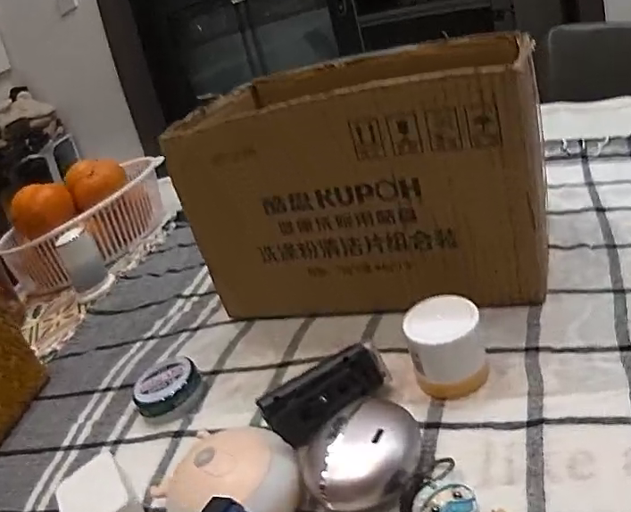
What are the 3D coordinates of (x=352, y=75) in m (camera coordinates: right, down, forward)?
(0.024, -0.146, 0.429)

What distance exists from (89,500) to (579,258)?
1.134 ft

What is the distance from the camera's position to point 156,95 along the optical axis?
6.305 feet

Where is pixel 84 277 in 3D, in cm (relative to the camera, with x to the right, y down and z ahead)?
(-25.6, 1.4, 56.8)

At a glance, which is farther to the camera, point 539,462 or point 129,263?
point 129,263

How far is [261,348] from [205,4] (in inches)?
66.59

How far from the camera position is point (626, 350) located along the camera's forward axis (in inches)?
10.18

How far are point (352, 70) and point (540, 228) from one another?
213 mm

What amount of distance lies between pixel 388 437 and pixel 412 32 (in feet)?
11.321

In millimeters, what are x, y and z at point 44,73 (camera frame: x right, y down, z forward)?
(-1095, -737, 1901)

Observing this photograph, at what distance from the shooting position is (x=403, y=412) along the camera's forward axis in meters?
0.243

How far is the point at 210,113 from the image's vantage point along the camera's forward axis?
16.12 inches

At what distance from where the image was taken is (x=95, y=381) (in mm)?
414

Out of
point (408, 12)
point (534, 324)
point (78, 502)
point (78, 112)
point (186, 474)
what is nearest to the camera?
point (186, 474)

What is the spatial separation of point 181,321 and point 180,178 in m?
0.138

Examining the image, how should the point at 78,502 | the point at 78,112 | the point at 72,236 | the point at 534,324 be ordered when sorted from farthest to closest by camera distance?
the point at 78,112 → the point at 72,236 → the point at 534,324 → the point at 78,502

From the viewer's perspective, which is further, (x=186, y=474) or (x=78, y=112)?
(x=78, y=112)

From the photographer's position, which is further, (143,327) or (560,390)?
(143,327)

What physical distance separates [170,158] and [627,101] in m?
0.618

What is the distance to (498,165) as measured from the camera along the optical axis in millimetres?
278

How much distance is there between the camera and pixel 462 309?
0.890 ft

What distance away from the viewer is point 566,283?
32.8 centimetres

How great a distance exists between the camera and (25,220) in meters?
0.599
